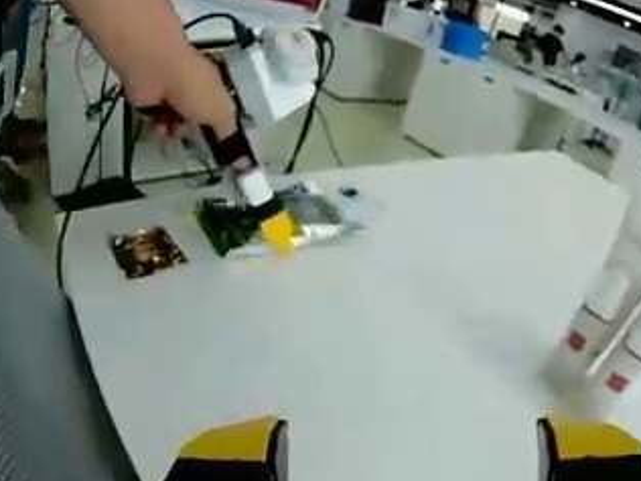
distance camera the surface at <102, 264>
~34.8 cm
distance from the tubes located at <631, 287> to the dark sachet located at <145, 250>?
~40.9 cm
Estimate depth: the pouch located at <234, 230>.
~40.0 cm
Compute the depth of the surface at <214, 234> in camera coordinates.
~40.4 cm
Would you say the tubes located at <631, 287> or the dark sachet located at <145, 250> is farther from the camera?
the dark sachet
